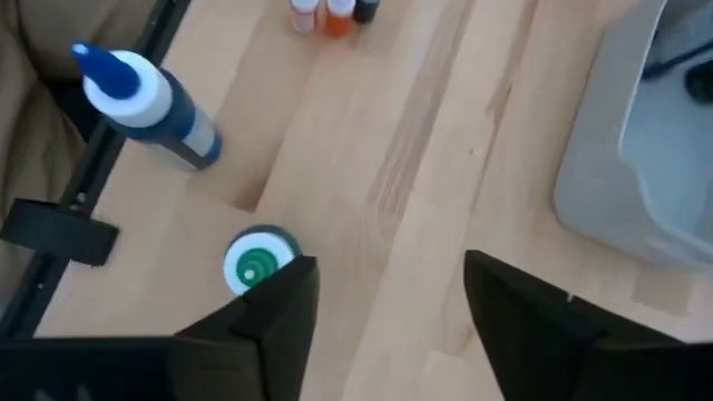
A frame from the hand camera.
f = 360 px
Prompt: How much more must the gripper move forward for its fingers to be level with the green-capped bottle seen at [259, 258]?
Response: The green-capped bottle seen at [259, 258] lies ahead of the gripper tips, along the gripper axis, by 2.6 centimeters.

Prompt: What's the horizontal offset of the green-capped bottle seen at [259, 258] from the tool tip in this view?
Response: Relative to the jaws, the side-to-side position of the green-capped bottle seen at [259, 258] is 4.8 centimeters left.

